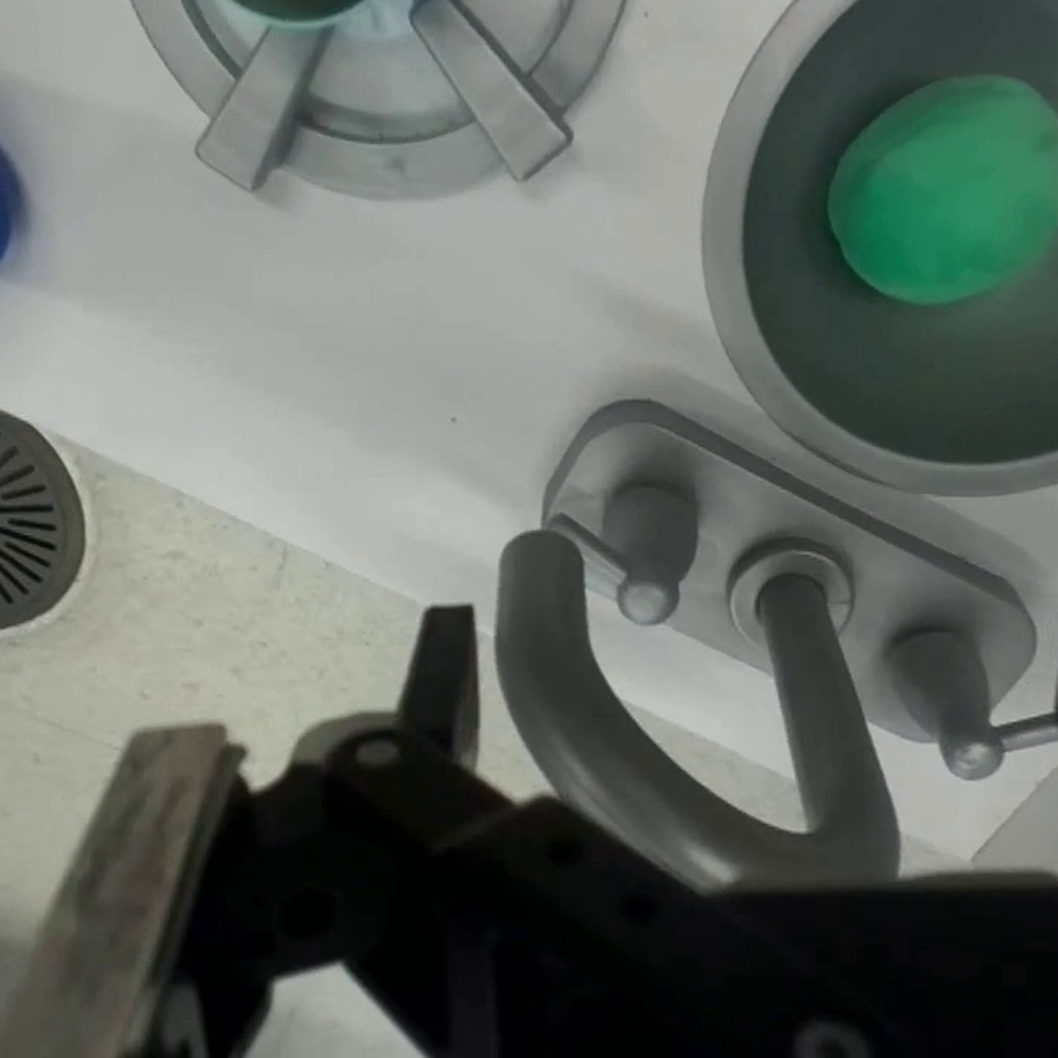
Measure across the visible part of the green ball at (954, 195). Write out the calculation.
Real size ≈ 6.0 cm
Edge pixels: (903, 99), (1003, 285)
Size in the image = √((1003 - 903)² + (285 - 99)²) = 211 px
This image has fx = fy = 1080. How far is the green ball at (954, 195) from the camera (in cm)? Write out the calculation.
Depth = focal length · real size / size in the image = 1080 · 6.0 / 211 = 30.7 cm
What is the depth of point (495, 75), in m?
0.29
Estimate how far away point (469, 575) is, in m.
0.36
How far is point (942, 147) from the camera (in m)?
0.30
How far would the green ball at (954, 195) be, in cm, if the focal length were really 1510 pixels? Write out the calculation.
Depth = focal length · real size / size in the image = 1510 · 6.0 / 211 = 42.9 cm
